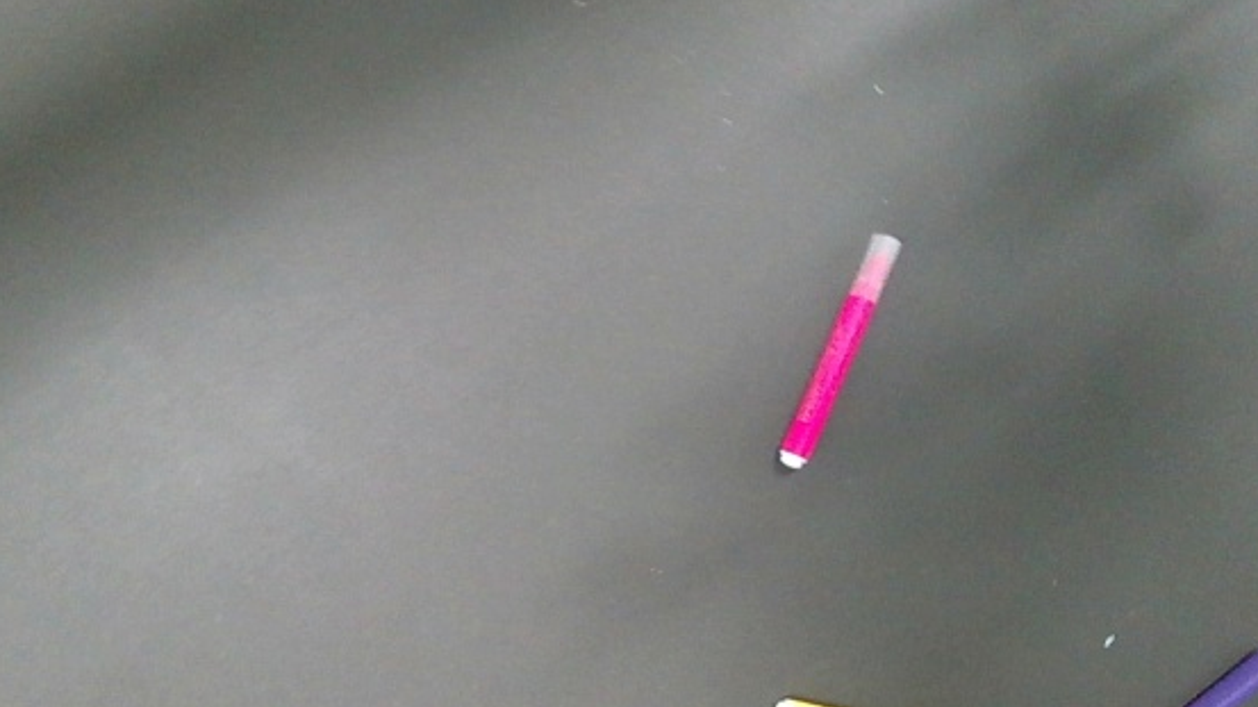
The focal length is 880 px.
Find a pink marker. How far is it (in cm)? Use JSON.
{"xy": [849, 328], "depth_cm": 48.0}
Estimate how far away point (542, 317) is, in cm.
47.2
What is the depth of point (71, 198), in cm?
45.2
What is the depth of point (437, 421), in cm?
47.5
